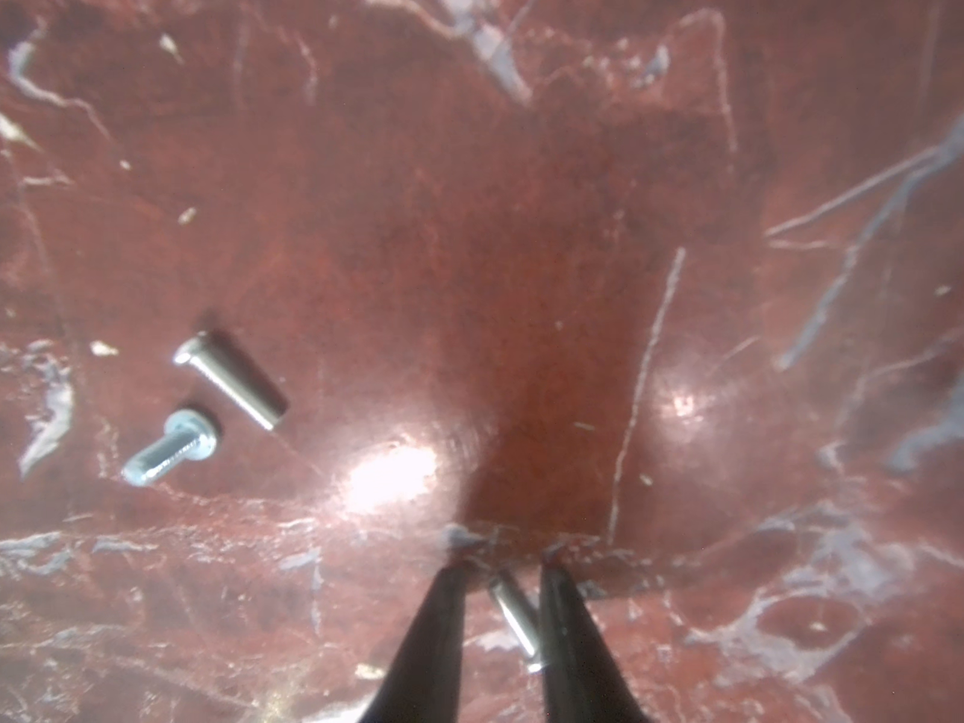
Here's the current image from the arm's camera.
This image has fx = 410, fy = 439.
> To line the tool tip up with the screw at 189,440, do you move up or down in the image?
Up.
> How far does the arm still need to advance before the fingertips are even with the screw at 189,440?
0.008 metres.
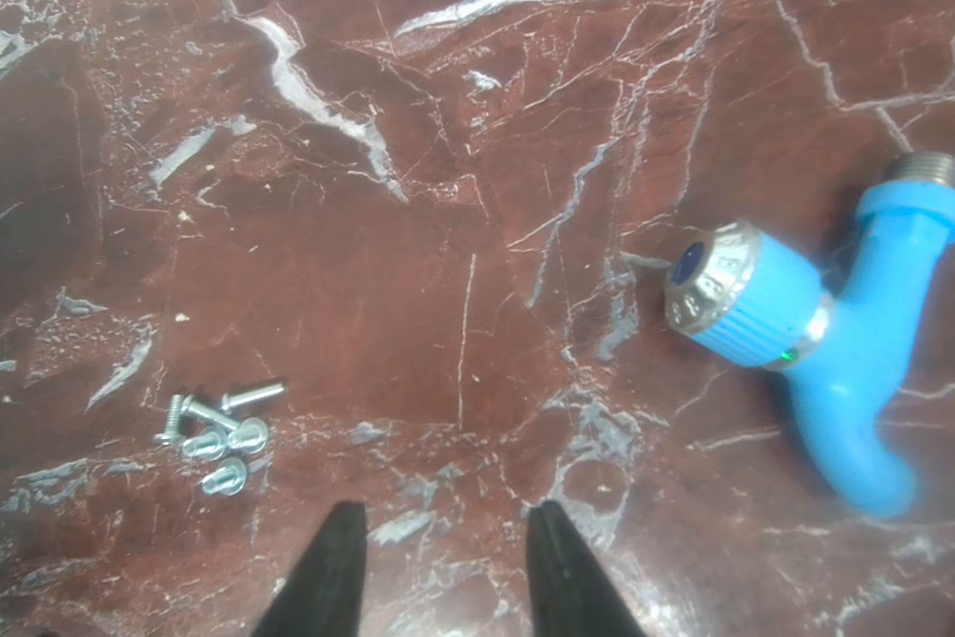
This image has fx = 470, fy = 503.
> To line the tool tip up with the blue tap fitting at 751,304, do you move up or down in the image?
Up.
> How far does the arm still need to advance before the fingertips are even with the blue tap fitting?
0.053 metres.
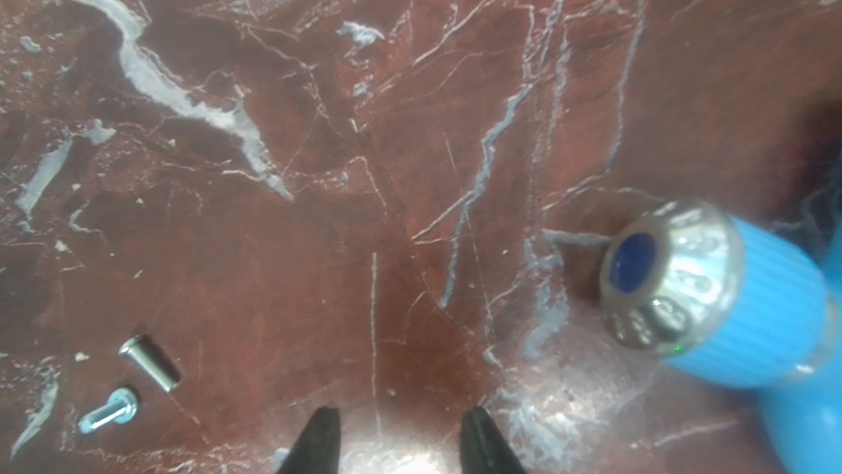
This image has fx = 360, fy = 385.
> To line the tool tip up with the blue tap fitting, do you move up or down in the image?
Up.
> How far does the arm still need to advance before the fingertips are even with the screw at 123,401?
0.025 metres.
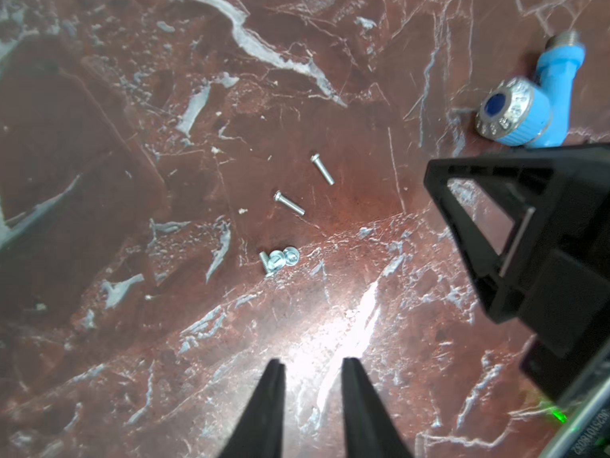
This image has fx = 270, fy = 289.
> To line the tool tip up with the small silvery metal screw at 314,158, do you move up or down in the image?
Up.
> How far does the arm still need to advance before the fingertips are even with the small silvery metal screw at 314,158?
0.122 metres.
